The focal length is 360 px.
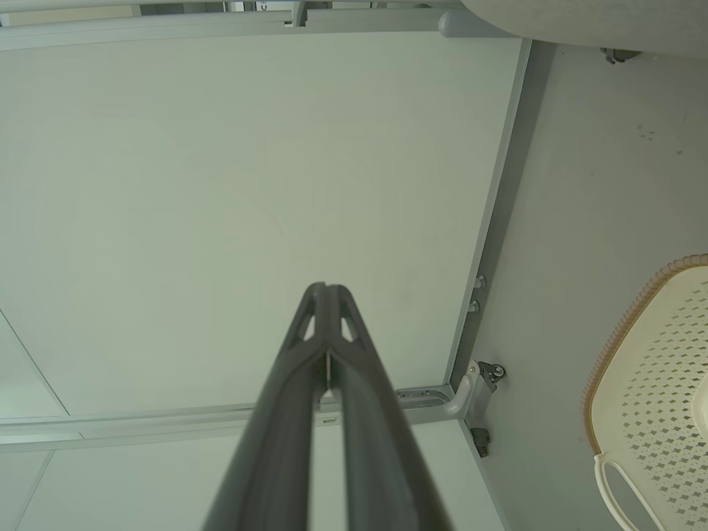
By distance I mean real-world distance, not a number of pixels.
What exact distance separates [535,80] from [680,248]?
1.382 ft

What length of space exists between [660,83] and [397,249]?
20.47 inches

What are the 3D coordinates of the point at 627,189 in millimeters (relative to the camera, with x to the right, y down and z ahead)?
(411, -116, 581)

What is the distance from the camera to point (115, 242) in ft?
2.43

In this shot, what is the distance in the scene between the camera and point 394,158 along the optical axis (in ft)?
2.47

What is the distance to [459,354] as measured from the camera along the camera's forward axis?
45.10 inches

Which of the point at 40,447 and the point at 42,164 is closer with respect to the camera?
the point at 42,164

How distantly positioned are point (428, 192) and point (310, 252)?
293 mm

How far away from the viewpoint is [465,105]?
71.9 cm

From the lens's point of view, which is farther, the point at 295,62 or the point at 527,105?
the point at 527,105

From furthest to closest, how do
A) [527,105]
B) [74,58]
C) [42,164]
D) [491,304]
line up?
[491,304] > [527,105] > [42,164] > [74,58]

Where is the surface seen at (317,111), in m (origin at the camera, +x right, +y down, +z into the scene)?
(-0.070, -0.291, 0.679)

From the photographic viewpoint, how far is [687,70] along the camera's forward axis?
1.557ft

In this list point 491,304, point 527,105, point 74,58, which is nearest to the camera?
point 74,58

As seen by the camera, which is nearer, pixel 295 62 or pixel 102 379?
pixel 295 62

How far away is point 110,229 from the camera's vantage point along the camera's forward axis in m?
0.72

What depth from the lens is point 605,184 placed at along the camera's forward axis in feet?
2.04

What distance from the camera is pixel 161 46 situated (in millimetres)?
578

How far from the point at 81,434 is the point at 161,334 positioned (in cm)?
41.0

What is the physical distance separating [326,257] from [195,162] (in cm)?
35.2

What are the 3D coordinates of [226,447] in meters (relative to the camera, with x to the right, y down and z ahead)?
(-0.339, 0.486, 0.928)

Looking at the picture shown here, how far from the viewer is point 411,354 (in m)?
1.07

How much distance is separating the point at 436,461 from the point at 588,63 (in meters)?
0.91
